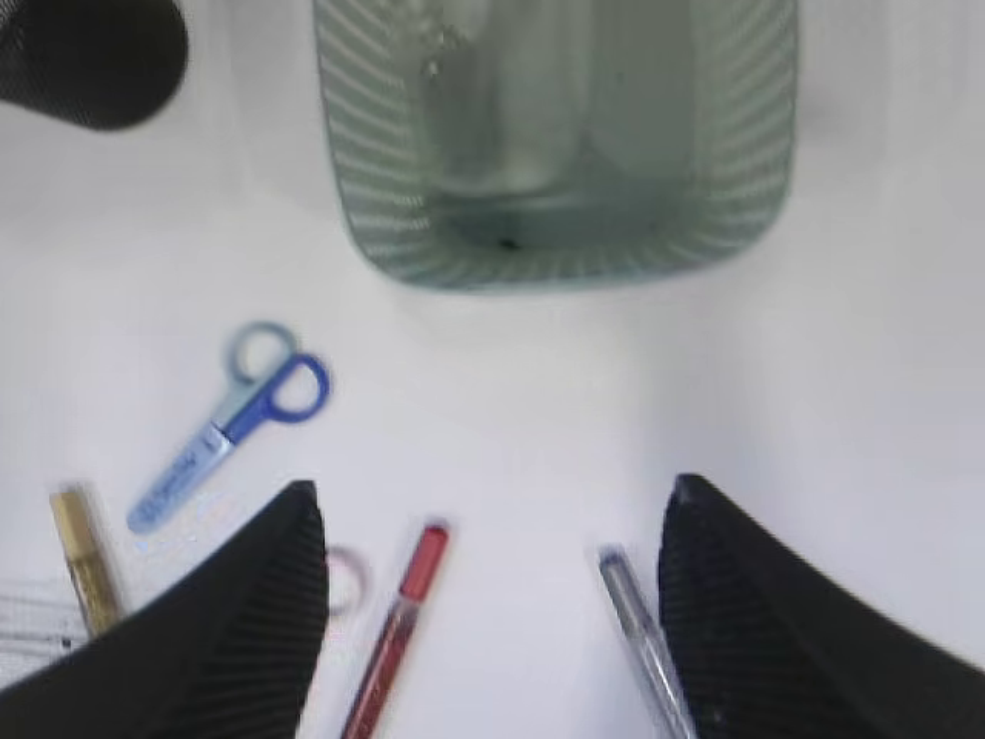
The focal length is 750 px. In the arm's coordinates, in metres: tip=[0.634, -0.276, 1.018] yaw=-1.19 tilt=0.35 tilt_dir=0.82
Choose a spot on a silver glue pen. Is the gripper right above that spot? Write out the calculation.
Silver glue pen: pixel (644, 638)
Spot straight below the gripper: (554, 343)
Offset right in the image ≈ 0.040 m
Offset up in the image ≈ -0.125 m
Image right, in the arm's axes = (cos(yaw), sin(yaw)) = (cos(-1.19), sin(-1.19)) = (0.372, -0.928)
Image up, in the arm's axes = (-sin(yaw), cos(yaw)) = (0.928, 0.372)
Move = offset right · image right + offset up · image up = 0.040 · (0.372, -0.928) + (-0.125) · (0.928, 0.372) = (-0.101, -0.084) m
Goal = tip + move = (0.634, -0.276) + (-0.101, -0.084) = (0.533, -0.360) m
Distance to move = √((-0.101)² + (-0.084)²) = 0.131 m
Lined up (within 0.02 m)? 0.131 ≥ 0.02, so no
